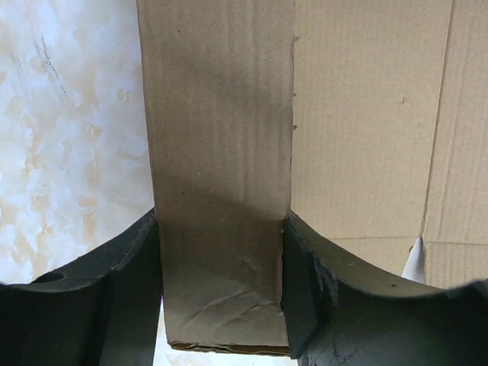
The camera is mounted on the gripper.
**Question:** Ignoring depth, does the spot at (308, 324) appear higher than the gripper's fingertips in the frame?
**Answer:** no

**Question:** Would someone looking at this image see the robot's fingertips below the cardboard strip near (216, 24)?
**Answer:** yes

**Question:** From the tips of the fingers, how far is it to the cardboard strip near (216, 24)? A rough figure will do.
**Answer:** approx. 8 cm

